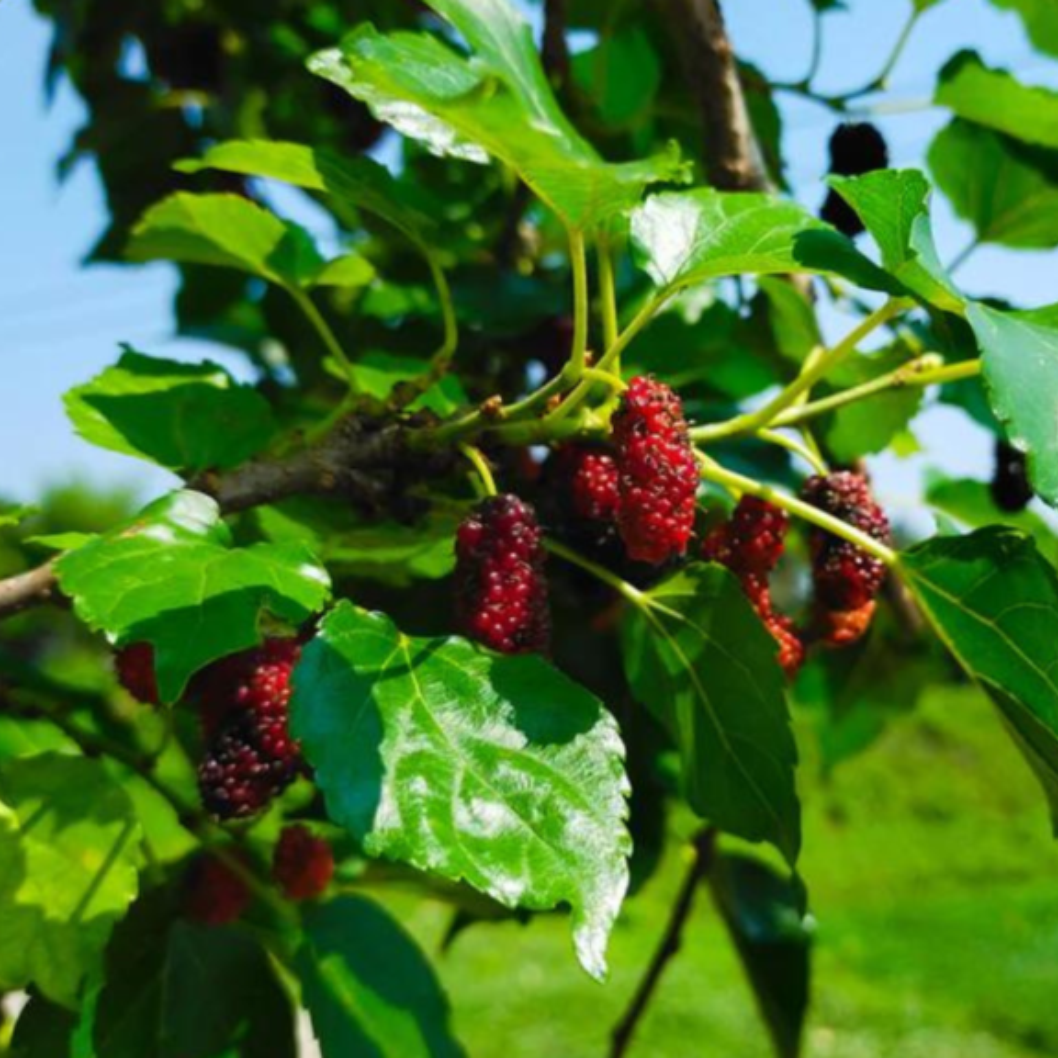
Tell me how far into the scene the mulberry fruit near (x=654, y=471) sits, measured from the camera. Approx. 32.4 cm.
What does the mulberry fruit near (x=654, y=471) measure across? Approx. 1.0 cm.
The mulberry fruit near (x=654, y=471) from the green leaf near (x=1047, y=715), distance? Approx. 6.3 cm.
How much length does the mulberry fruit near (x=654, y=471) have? Approx. 2.5 cm.
